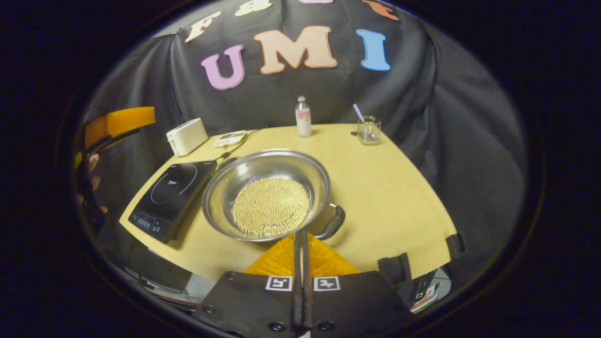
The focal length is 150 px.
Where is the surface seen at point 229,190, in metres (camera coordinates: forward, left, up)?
(0.353, 0.181, -0.050)

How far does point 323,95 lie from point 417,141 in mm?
659

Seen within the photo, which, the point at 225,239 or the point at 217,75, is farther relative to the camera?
the point at 217,75

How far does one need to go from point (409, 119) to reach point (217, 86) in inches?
43.67

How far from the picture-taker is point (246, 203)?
1.140ft

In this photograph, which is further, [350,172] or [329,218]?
[350,172]

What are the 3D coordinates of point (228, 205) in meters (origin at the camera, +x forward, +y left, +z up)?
(0.327, 0.174, -0.090)

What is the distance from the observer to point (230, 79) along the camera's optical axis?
1.947 ft

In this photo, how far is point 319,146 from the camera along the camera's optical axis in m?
0.562

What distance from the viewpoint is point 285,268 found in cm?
8.4

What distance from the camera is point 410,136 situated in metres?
0.732

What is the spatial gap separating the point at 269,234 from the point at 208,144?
2.310 ft

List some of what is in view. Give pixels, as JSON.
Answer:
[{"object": "flat black induction cooktop", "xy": [170, 197]}]

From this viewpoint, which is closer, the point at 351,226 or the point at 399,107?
the point at 351,226

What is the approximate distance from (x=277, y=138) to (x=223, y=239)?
0.531m

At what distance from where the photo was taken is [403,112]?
2.076ft

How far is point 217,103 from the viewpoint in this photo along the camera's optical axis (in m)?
0.698

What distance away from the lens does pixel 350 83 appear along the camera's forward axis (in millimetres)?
590
